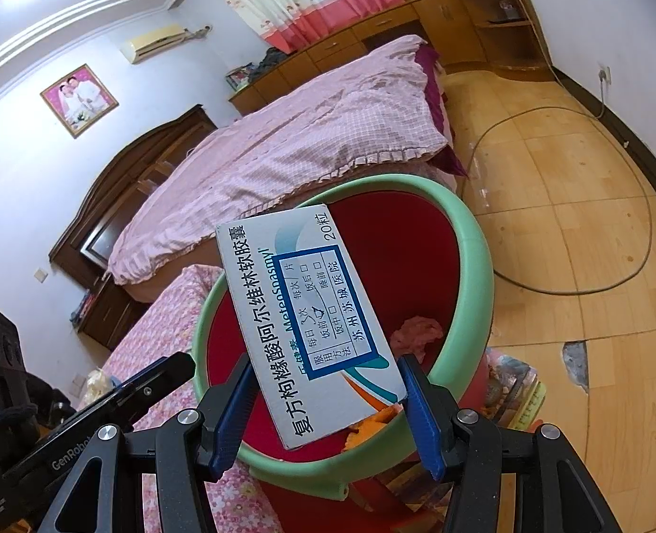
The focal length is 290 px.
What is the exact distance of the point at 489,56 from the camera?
1.563 metres

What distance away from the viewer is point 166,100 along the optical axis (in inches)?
90.32

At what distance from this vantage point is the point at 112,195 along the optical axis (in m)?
1.822

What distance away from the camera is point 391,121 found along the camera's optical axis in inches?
21.36

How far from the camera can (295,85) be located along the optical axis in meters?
2.659

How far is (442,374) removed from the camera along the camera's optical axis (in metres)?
0.112

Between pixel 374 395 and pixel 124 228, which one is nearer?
pixel 374 395

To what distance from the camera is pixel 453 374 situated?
11.2cm

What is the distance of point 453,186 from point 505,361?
0.441 m

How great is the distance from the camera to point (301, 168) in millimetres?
657

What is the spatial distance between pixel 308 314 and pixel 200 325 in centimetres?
18.8

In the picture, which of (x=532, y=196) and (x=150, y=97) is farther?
(x=150, y=97)

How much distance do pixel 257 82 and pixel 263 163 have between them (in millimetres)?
2716

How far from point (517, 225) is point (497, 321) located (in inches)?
14.44

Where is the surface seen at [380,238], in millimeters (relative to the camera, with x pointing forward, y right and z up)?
(290, 53, 29)

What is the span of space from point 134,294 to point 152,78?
7.384ft

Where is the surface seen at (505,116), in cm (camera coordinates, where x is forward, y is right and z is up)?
(124.7, 97.0, 84.7)

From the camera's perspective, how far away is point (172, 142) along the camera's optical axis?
2.309 meters

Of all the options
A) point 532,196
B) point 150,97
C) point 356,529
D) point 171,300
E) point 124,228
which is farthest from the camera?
point 150,97

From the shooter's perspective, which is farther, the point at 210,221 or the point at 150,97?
the point at 150,97

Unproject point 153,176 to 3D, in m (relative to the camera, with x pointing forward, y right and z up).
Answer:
(2.092, -1.477, 0.780)

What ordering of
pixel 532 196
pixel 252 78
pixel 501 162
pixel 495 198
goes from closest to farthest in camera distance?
pixel 532 196
pixel 495 198
pixel 501 162
pixel 252 78

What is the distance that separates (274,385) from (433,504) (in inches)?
12.71
